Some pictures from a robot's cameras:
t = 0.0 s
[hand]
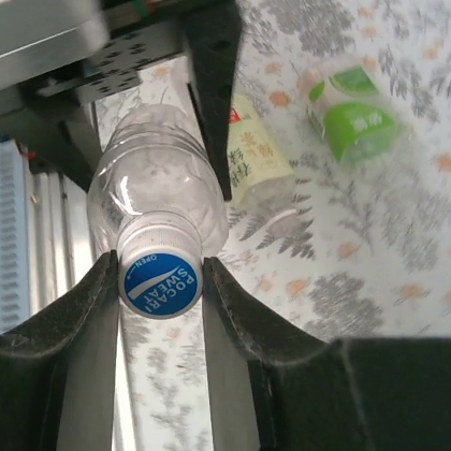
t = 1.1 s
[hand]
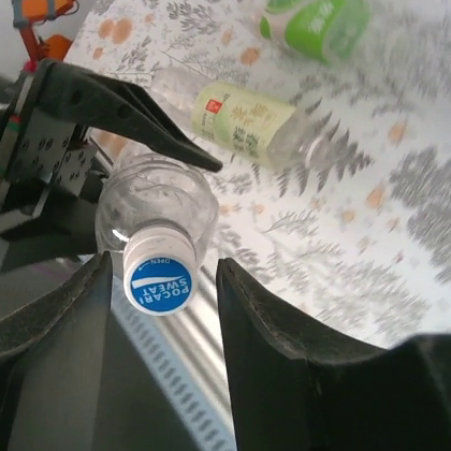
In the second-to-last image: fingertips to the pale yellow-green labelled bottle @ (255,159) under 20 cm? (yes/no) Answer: No.
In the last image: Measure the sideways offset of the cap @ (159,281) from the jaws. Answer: 0.2 cm to the left.
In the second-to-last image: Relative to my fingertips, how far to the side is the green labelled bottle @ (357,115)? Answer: 17.1 cm to the right.
